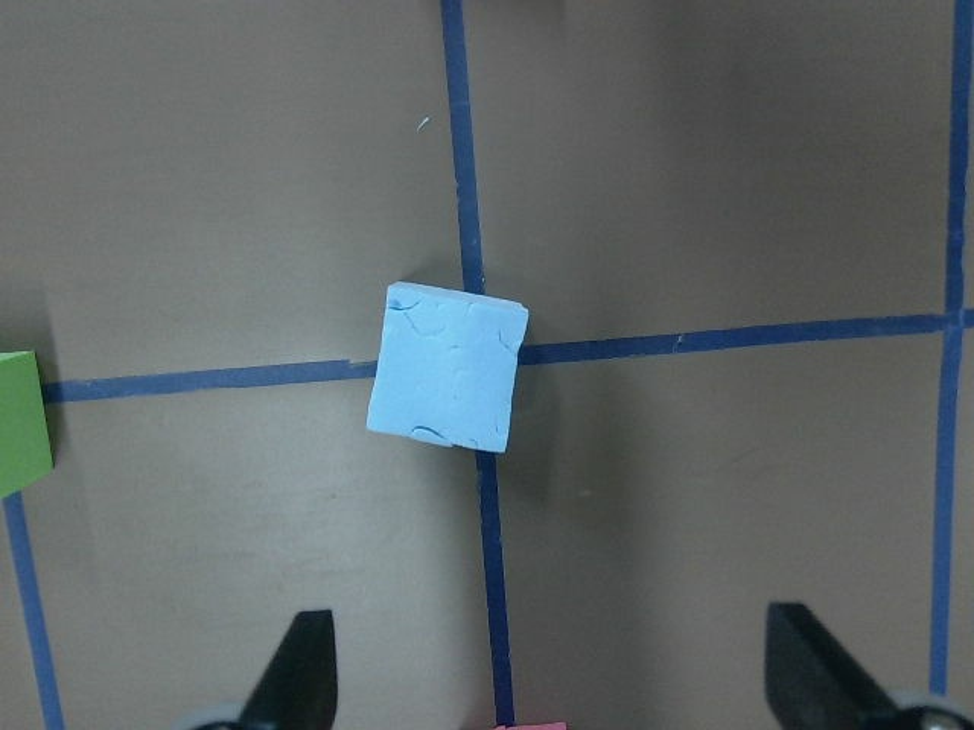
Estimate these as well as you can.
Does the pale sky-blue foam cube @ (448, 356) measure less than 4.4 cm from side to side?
No

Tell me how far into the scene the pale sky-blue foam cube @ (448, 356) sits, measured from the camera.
288 mm

